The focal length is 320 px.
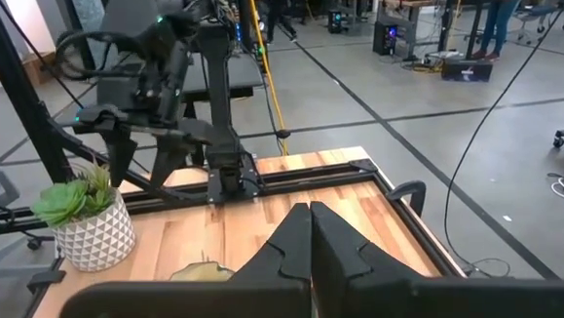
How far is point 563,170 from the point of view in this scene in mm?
2256

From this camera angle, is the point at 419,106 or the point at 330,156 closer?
the point at 330,156

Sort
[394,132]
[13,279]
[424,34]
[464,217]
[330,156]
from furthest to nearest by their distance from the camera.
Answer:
[424,34] → [394,132] → [464,217] → [13,279] → [330,156]

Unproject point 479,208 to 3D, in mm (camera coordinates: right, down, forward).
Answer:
(1239, 308, 1970)

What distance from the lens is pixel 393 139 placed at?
2.783m

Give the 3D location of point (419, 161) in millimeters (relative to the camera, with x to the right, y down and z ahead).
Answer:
(1072, 19, 2466)

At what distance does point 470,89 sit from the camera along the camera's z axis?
146.69 inches

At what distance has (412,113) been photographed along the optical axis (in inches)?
127.56

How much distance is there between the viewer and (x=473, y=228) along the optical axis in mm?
1826

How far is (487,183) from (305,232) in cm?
253.9

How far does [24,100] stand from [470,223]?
2.104 meters

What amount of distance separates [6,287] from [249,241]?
1.677m

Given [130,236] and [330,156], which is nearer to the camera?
[130,236]

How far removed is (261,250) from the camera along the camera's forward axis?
0.070 m

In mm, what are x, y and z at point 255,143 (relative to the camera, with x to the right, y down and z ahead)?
(-238, -136, 2860)

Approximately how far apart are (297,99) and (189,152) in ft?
11.449

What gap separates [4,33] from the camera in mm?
542

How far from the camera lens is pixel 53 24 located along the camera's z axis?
4.470 metres

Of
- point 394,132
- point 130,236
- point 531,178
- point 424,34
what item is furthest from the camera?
point 424,34

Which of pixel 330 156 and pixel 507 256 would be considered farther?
pixel 507 256

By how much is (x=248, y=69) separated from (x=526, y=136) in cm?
264.9

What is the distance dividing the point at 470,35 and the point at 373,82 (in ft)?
5.135

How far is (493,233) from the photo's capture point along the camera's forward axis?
1.786 m
